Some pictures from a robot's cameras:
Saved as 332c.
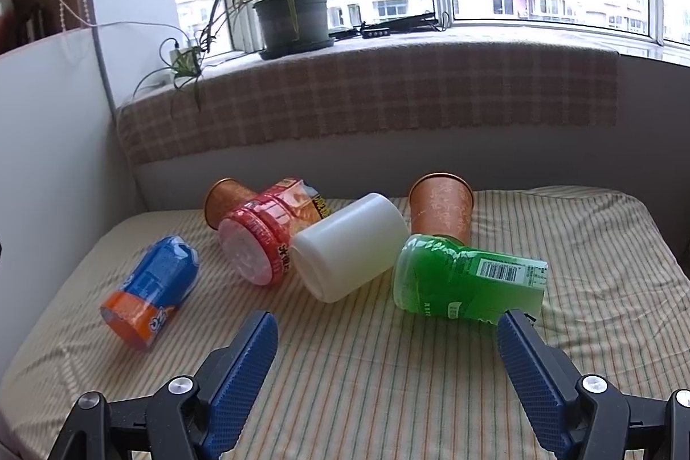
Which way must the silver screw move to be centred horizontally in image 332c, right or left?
left
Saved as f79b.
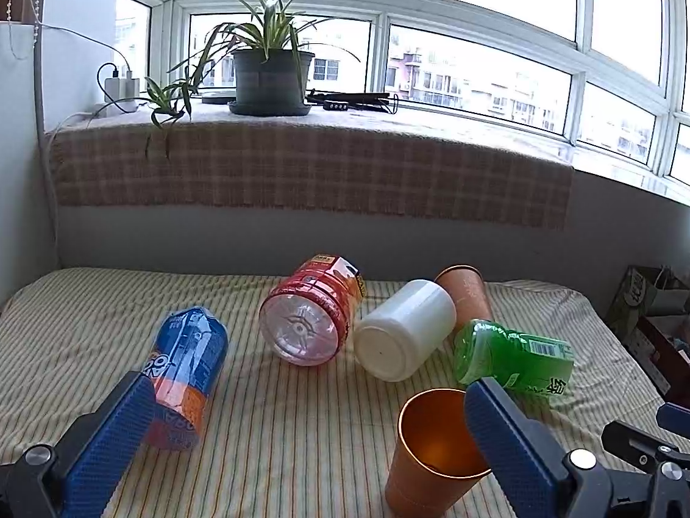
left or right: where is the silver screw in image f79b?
left
